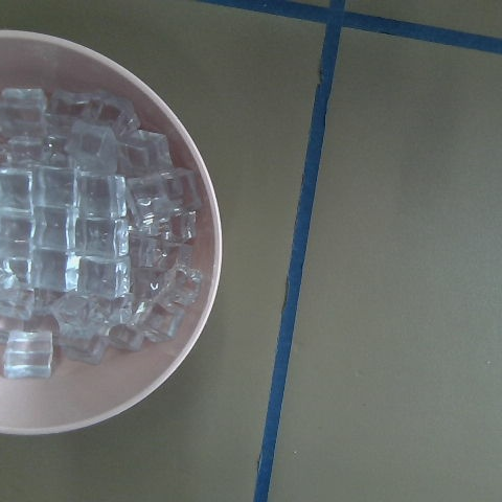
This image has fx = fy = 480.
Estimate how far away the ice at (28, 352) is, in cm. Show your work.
Real size ~ 2.7 cm
Opposite edges: (28, 332), (28, 377)
Size in the image = 377 - 332 = 45 px
Distance = focal length * real size / size in the image = 480 * 2.7 / 45 = 28.8 cm
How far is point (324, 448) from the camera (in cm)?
35.9
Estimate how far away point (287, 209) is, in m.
0.34
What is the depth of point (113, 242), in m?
0.28
